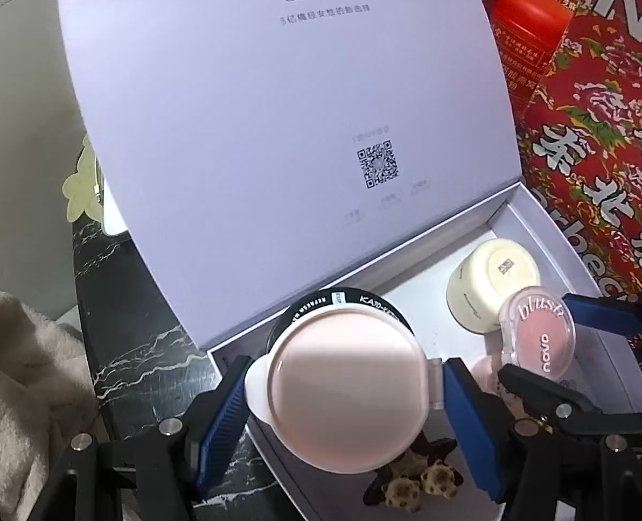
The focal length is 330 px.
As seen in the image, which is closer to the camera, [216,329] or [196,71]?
[196,71]

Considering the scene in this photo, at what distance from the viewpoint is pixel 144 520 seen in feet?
0.139

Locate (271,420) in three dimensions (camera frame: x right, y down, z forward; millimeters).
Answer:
(-17, 51, 98)

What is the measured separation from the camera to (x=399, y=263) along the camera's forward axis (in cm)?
19.5

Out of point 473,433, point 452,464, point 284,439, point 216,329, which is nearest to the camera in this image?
point 473,433

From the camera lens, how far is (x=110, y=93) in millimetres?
98

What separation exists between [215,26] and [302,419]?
0.152 m

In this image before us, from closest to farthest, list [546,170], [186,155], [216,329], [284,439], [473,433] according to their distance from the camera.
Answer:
[473,433], [284,439], [186,155], [216,329], [546,170]

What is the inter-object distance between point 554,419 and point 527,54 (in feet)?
0.843

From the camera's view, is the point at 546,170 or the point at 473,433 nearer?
the point at 473,433

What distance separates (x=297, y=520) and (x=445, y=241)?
208 millimetres

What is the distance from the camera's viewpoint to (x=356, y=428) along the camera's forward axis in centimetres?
10.0

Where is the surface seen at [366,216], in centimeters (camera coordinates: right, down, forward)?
(2.1, -2.1, 15.4)

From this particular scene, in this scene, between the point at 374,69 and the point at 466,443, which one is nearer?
the point at 466,443

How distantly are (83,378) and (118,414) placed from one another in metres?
0.240

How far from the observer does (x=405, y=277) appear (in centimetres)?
22.0

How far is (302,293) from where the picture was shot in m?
0.153

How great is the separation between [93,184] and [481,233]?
0.338 m

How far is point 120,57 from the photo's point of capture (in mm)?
95

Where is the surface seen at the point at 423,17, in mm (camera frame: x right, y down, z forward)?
(49, -127, 132)

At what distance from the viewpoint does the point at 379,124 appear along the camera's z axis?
0.142 metres

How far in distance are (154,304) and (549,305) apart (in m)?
0.251

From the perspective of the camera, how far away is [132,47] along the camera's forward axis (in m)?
0.095
